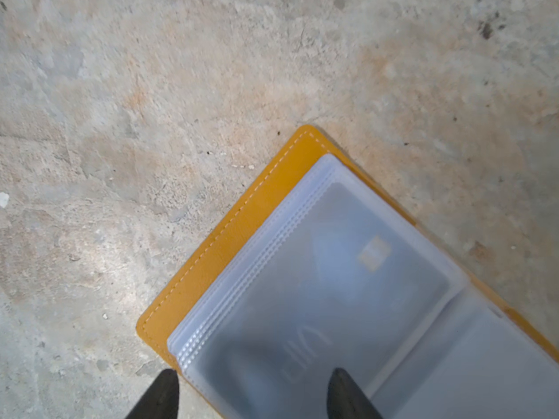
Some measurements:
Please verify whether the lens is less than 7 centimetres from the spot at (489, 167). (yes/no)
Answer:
No
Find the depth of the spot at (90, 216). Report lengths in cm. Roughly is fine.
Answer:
12
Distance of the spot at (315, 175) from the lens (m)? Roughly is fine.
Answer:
0.12
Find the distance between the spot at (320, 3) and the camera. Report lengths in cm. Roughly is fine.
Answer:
13
